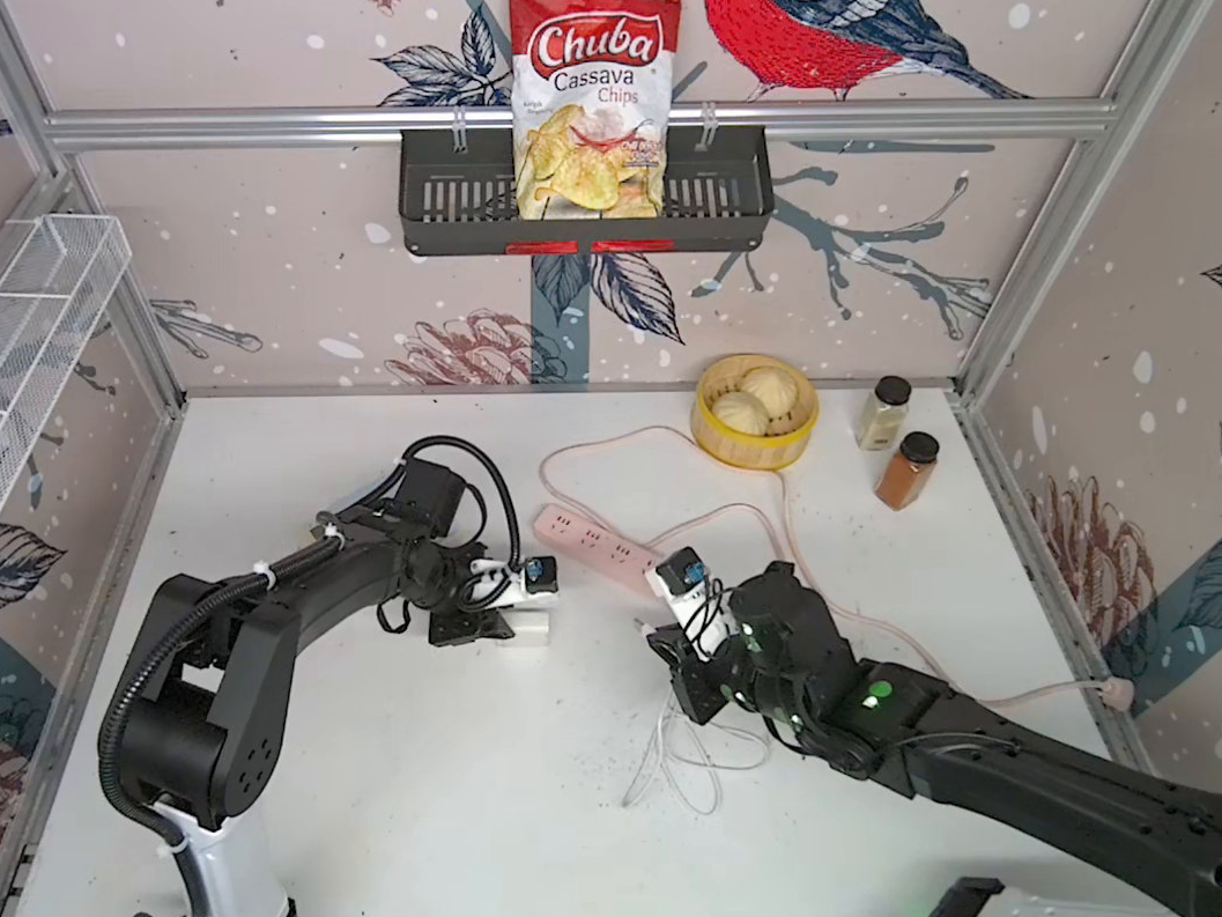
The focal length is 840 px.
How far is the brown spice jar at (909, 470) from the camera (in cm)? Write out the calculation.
True size ≈ 11.0 cm
Endpoints: (888, 509), (930, 432)
Size in pixels = √((930 − 888)² + (509 − 432)²) = 88 px
Depth = focal length × true size / size in pixels = 840 × 11.0 / 88 = 105.0 cm
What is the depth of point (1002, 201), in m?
1.08
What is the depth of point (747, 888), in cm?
81.3
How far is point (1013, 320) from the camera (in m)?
1.16
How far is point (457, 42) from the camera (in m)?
0.92
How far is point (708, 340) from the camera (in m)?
1.24
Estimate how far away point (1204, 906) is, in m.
0.44
